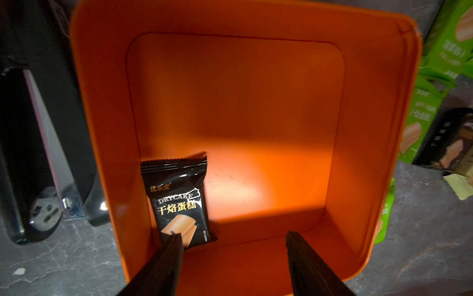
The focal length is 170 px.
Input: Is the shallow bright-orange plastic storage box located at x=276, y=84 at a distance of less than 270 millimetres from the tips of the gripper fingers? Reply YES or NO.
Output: YES
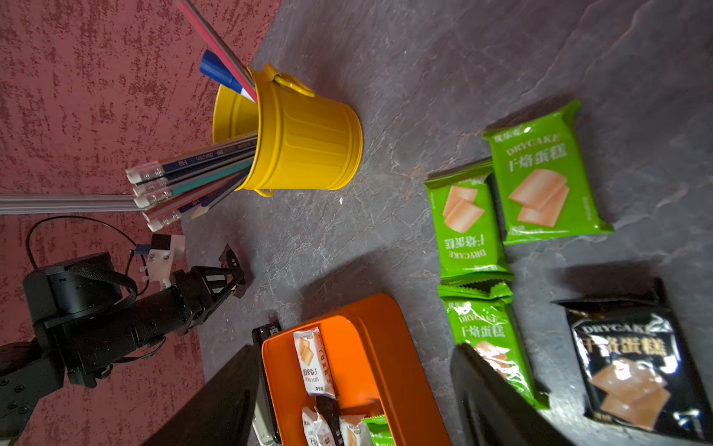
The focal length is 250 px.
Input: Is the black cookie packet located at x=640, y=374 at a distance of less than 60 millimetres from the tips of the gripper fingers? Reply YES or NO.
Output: NO
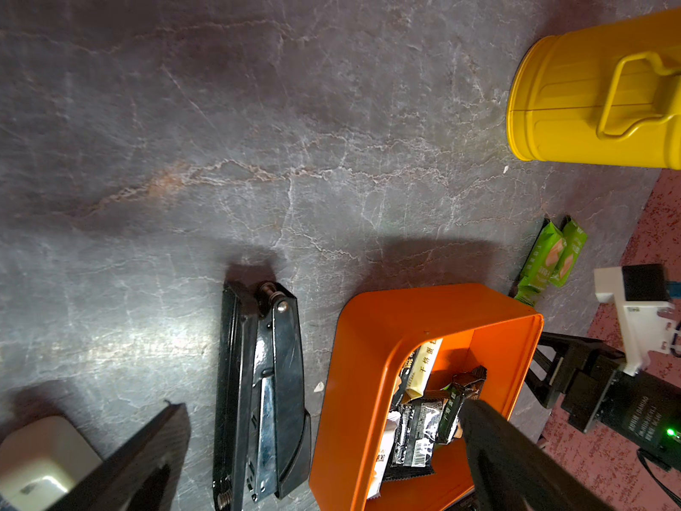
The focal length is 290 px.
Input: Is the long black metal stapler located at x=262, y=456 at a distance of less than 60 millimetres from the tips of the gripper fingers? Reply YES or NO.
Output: NO
